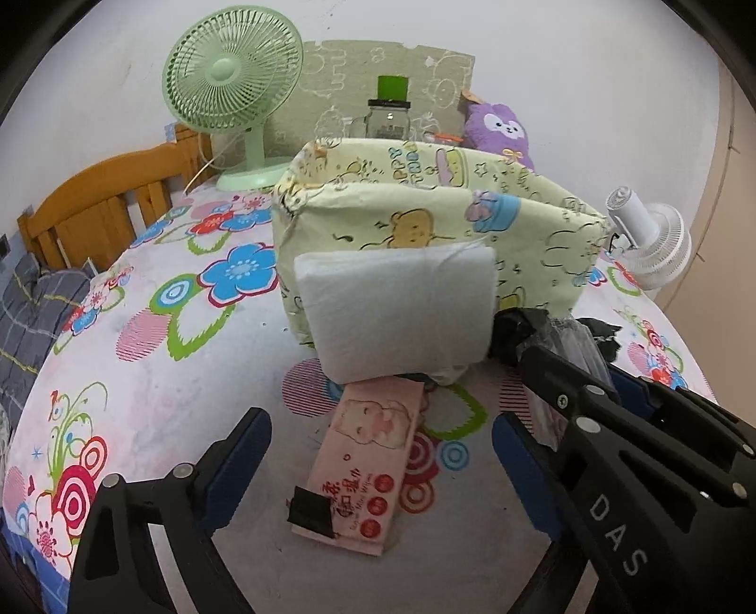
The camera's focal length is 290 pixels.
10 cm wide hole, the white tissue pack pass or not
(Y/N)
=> Y
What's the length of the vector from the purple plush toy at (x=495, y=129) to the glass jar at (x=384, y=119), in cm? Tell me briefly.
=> Close to 21.8 cm.
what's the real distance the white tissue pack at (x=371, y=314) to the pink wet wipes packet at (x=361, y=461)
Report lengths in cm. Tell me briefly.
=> roughly 6.5 cm
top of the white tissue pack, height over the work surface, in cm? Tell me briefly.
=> Its top is 7.8 cm up.
